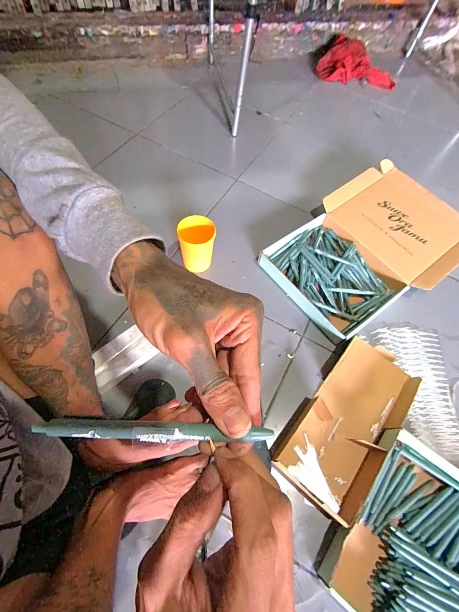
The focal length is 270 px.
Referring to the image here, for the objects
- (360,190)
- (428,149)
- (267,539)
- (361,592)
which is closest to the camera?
(267,539)

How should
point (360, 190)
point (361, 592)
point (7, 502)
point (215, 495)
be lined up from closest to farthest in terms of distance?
point (215, 495) < point (7, 502) < point (361, 592) < point (360, 190)

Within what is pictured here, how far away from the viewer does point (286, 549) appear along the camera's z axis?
0.435 feet

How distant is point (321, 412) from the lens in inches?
22.36

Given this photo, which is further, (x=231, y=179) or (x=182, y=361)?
(x=231, y=179)

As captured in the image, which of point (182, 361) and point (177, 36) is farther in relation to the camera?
point (177, 36)

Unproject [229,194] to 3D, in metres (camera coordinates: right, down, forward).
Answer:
(0.000, -0.349, 0.858)

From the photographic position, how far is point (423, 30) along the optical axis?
124.5cm

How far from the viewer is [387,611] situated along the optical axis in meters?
0.411

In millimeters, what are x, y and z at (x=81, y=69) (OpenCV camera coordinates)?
(-604, -965, 1124)

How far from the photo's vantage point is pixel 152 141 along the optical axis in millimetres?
948

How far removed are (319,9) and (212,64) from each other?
1.613ft

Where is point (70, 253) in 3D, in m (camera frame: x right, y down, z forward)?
(-0.128, -0.042, 0.217)

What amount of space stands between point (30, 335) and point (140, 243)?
18.3 centimetres

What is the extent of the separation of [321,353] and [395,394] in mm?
180

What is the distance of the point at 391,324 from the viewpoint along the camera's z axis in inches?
26.96

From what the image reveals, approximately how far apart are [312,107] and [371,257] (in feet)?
2.474

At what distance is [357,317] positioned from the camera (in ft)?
2.220

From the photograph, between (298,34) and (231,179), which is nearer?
(231,179)

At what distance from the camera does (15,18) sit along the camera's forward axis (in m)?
0.972

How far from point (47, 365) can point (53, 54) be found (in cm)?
137.7

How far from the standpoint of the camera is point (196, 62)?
3.861 ft

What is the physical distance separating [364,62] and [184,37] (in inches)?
29.66
